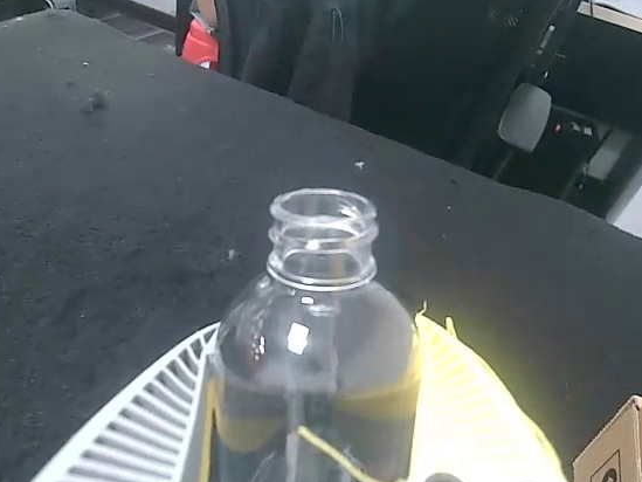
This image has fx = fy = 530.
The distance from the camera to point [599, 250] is 38.4 cm.
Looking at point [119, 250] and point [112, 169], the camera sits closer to point [119, 250].
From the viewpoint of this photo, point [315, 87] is 59.9 cm away.
